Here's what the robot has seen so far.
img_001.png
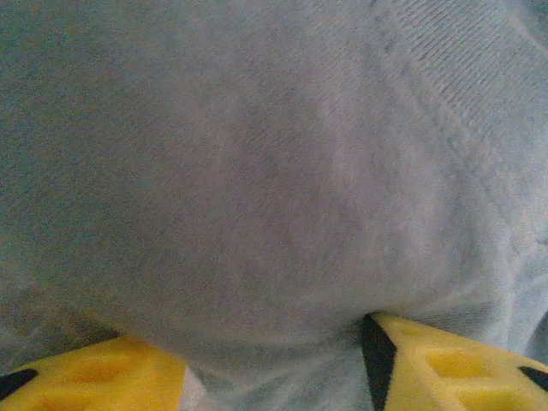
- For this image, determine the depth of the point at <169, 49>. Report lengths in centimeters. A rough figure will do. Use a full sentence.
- From the look of it, the point at <169, 49> is 8 centimeters from the camera.
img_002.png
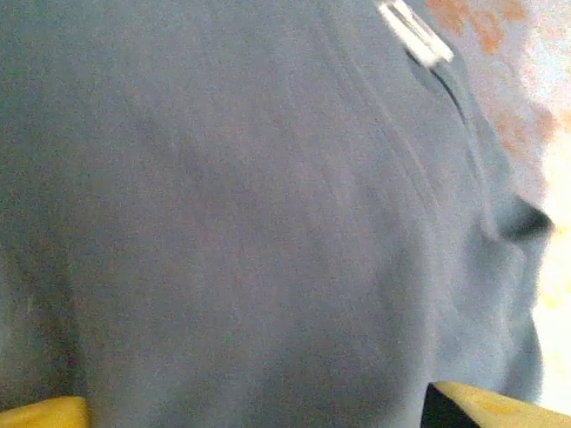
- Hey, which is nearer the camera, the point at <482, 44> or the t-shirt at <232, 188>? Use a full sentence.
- Out of the point at <482, 44> and the t-shirt at <232, 188>, closest to the camera is the t-shirt at <232, 188>.
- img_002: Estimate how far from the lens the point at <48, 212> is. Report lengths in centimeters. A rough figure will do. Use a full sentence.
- The photo places the point at <48, 212> at a depth of 9 centimeters.
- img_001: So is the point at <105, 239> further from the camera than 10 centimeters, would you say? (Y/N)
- N
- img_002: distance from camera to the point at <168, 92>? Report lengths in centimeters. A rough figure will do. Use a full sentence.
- From the look of it, the point at <168, 92> is 9 centimeters from the camera.
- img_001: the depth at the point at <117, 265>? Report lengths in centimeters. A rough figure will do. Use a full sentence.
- Measured from the camera, the point at <117, 265> is 8 centimeters away.
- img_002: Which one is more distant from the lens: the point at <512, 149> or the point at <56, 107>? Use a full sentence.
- Between the point at <512, 149> and the point at <56, 107>, the greater distance from the camera belongs to the point at <512, 149>.
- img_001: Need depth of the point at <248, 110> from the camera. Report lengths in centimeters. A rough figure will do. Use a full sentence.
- The distance between the lens and the point at <248, 110> is 8 centimeters.
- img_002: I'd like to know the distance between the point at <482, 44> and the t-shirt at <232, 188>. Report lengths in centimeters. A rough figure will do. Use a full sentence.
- The straight-line distance between the point at <482, 44> and the t-shirt at <232, 188> is 18 centimeters.
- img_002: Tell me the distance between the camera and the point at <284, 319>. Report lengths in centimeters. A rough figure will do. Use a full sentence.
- The point at <284, 319> lies at roughly 10 centimeters from the camera.
